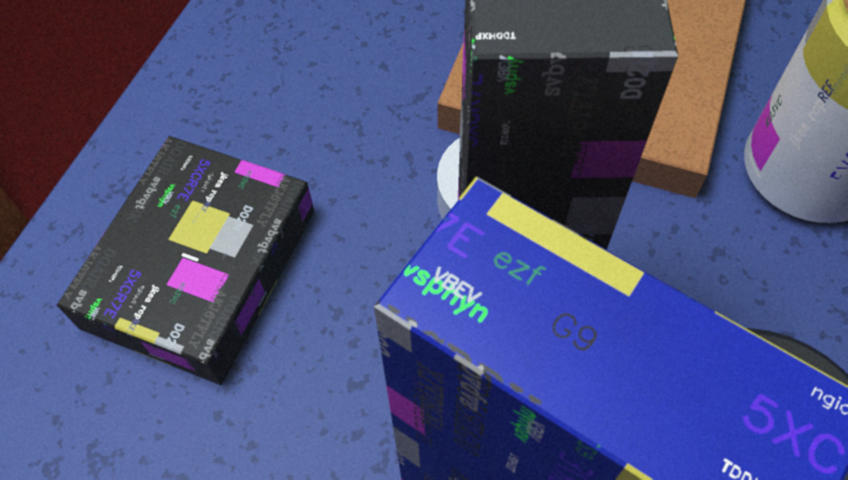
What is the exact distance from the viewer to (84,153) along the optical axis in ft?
1.315

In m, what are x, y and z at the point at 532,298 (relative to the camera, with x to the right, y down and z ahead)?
(0.022, 0.012, 0.170)

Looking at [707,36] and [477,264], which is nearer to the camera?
[477,264]

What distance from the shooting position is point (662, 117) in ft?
1.249

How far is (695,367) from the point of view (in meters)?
0.162

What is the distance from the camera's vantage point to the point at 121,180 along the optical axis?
0.393 m

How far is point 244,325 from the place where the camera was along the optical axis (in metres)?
0.345

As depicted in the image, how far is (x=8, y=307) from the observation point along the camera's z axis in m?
0.362

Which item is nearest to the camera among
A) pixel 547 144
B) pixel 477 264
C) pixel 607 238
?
pixel 477 264

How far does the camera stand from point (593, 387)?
6.31 inches

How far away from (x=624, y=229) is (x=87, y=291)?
229 millimetres

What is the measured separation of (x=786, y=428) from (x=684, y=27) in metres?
0.292

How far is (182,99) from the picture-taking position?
416 mm

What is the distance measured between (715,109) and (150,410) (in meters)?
0.278

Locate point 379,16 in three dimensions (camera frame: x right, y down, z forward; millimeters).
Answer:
(-23, -117, 441)

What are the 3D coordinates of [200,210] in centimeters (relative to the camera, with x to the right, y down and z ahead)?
(-9.4, -1.2, 35.4)

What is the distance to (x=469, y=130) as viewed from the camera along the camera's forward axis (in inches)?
7.98

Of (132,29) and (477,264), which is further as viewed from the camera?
(132,29)

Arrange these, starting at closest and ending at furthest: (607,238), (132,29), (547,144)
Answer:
(547,144), (607,238), (132,29)

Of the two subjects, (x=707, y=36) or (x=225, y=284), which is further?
(x=707, y=36)

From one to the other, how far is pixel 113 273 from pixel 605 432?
244 mm

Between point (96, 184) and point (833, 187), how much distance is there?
325 mm

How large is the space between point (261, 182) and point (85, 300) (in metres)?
0.085
